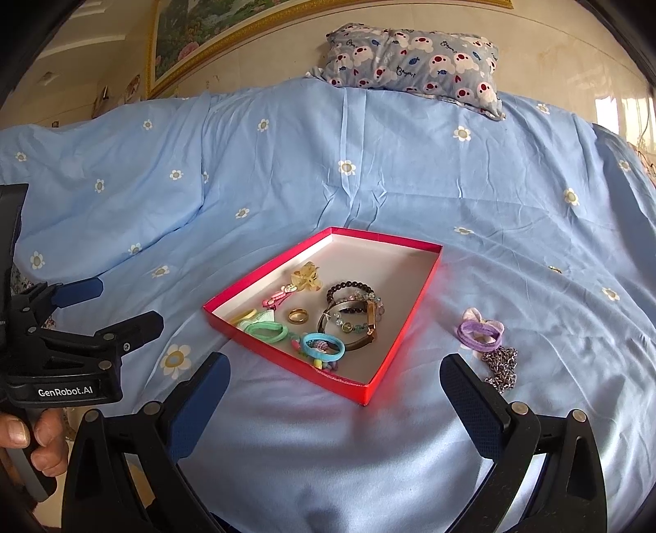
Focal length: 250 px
Question: Distance between the surface at (404, 371) and the surface at (240, 405) please
Answer in inches. Number only.
Answer: 5.6

Question: Range to the surface at (404, 371) in inches? Number only.
Answer: 8.0

Question: I'd like the distance from the camera to the surface at (260, 356). Answer in inches. Number only.
Answer: 9.3

Question: Estimate depth: the surface at (231, 322). Answer in inches. Number only.
Answer: 11.0

Question: How far is it from the surface at (260, 356) over to the surface at (266, 256) in inches? Number only.
Answer: 8.7

